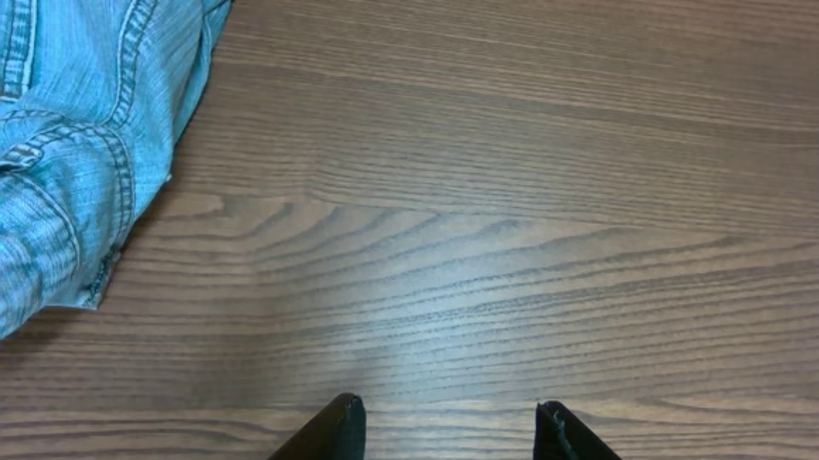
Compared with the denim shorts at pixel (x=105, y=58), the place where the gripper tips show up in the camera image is lower.
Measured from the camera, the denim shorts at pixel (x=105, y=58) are 9.0 inches away.
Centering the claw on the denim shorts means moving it 6.9 inches left and 2.4 inches up.
